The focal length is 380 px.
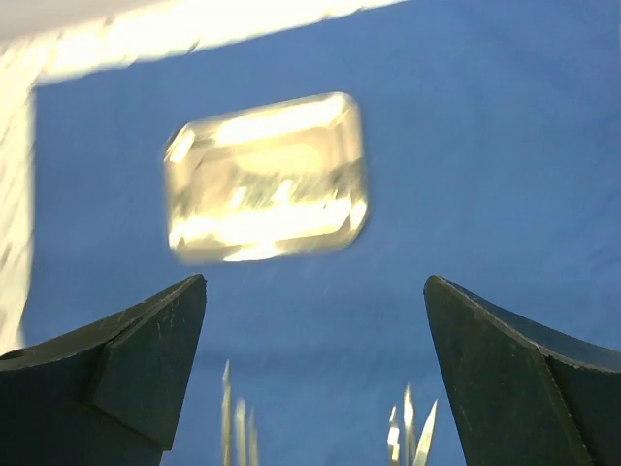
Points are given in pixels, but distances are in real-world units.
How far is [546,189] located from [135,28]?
0.54 meters

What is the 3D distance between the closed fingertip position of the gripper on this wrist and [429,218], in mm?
265

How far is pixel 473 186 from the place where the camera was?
1.227 ft

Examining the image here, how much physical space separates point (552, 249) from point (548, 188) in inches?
2.25

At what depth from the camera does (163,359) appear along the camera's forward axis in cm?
11.0

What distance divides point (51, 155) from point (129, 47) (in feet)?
0.64

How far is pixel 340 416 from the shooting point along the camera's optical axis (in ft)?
1.31

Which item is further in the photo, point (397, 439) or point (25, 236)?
point (25, 236)

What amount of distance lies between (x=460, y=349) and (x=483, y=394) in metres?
0.02

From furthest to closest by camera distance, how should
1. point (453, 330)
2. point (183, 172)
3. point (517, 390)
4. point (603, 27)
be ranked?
point (183, 172)
point (603, 27)
point (453, 330)
point (517, 390)

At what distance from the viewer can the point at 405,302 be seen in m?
0.39

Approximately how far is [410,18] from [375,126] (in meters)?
0.12

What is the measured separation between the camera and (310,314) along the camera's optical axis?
1.373ft

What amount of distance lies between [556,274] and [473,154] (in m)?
0.14

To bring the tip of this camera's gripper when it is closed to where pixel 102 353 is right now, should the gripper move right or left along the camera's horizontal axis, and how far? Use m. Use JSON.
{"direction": "left", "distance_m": 0.044}

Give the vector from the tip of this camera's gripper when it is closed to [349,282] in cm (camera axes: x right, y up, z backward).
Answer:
(3.5, -2.9, -25.8)

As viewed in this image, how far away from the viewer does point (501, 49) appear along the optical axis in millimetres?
371

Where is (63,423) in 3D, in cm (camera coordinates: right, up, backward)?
(-4.5, -3.3, -6.7)

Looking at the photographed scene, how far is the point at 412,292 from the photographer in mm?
387

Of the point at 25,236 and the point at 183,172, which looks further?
the point at 25,236

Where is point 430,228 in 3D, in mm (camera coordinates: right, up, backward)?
(113, 10, -385)

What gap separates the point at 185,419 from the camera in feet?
1.52

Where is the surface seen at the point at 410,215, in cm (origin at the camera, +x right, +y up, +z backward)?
(9.5, 2.5, -39.1)

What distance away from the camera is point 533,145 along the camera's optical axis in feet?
1.18

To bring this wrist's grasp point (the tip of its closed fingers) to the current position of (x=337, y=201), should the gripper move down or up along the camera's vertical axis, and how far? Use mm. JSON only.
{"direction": "up", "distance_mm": 58}

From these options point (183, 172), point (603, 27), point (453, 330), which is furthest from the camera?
point (183, 172)

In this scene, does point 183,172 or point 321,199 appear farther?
point 183,172
